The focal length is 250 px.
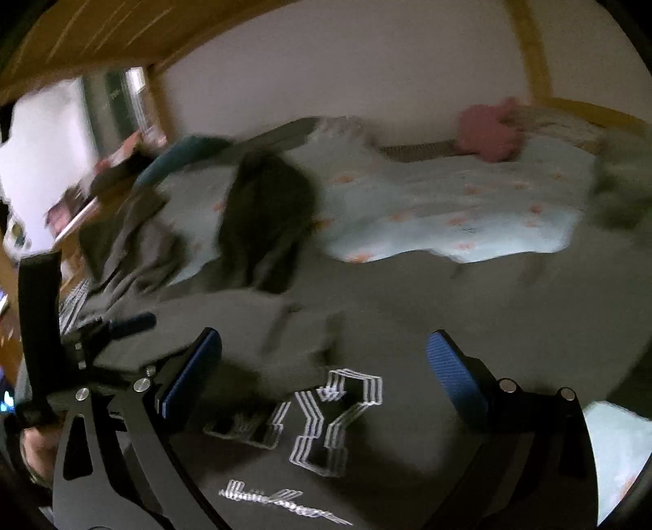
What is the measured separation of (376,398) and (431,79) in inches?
42.40

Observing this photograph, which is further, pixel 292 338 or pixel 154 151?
pixel 154 151

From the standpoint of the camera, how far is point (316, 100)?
857 mm

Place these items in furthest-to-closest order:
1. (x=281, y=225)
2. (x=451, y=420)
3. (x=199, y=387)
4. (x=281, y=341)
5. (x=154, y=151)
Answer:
(x=154, y=151) > (x=281, y=225) > (x=281, y=341) > (x=451, y=420) > (x=199, y=387)

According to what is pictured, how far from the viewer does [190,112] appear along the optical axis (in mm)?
929

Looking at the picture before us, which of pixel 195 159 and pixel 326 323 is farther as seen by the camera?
pixel 195 159

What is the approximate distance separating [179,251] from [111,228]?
0.34 m

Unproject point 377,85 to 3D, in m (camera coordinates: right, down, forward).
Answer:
(0.214, -0.706, 0.778)

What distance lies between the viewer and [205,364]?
0.09 metres

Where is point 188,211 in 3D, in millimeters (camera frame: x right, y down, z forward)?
(-327, -126, 528)

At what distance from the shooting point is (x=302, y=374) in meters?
0.18

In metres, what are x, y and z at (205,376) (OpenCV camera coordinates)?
(-0.048, 0.046, 0.085)

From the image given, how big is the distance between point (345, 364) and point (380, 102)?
3.258ft

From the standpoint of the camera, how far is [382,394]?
0.15 m

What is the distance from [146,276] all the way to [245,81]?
3.001 feet

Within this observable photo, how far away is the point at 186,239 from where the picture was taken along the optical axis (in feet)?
1.60

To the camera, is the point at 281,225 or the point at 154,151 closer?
the point at 281,225

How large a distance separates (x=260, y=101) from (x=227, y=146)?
0.25 meters

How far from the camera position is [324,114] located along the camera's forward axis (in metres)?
0.89

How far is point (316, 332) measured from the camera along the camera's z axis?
0.21 meters

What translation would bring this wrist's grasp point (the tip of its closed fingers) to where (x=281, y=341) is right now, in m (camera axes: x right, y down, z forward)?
(-0.037, 0.031, 0.077)

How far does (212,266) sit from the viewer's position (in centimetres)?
37.0

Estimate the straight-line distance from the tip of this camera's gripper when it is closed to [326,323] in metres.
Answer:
0.09

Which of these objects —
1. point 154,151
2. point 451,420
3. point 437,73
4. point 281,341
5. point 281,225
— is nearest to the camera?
point 451,420

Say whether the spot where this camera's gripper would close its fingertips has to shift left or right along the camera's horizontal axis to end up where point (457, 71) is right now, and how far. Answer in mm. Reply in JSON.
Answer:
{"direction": "right", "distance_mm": 542}

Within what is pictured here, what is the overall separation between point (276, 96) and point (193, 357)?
1.09 m

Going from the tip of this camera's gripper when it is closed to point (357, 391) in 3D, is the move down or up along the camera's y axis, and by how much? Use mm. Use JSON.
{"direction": "down", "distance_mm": 54}
